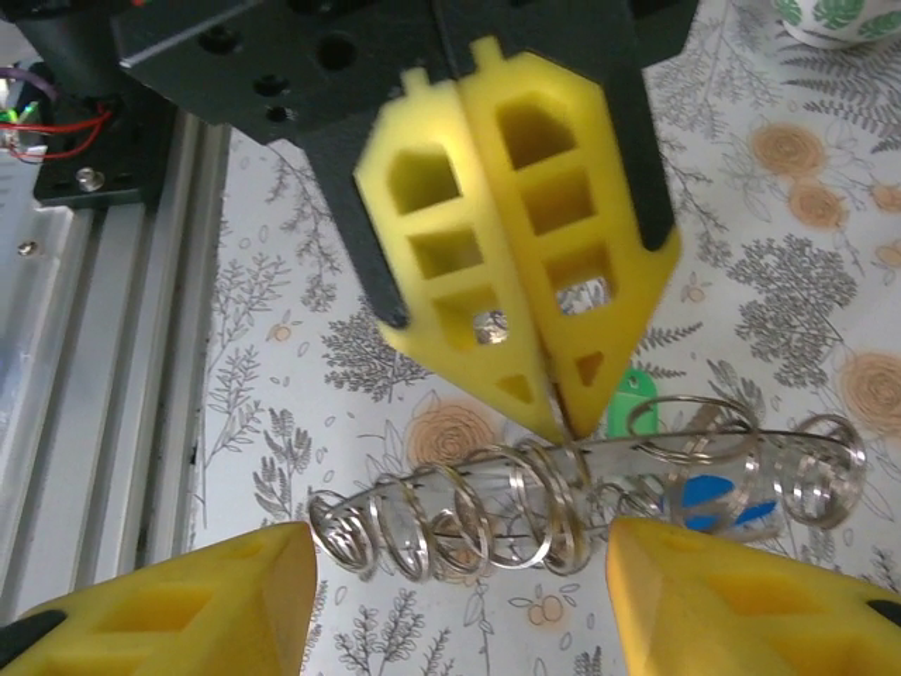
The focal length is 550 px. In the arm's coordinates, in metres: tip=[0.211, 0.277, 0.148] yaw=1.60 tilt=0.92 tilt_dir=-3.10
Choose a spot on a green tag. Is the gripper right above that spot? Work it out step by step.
Green tag: pixel (628, 400)
Where the gripper would land: (466, 591)
Error right in the image ≈ 0.073 m
Error up in the image ≈ 0.076 m
Image right, in the arm's axes = (cos(yaw), sin(yaw)) = (cos(1.60), sin(1.60)) = (-0.029, 1.000)
Image up, in the arm's axes = (-sin(yaw), cos(yaw)) = (-1.000, -0.029)
Move = error right * image right + error up * image up = 0.073 * (-0.029, 1.000) + 0.076 * (-1.000, -0.029) = (-0.078, 0.071) m
Target = tip + move = (0.211, 0.277) + (-0.078, 0.071) = (0.133, 0.348) m
Distance to move = sqrt((-0.078)^2 + 0.071^2) = 0.105 m
Lined up (within 0.02 m)? 0.105 >= 0.02, so no
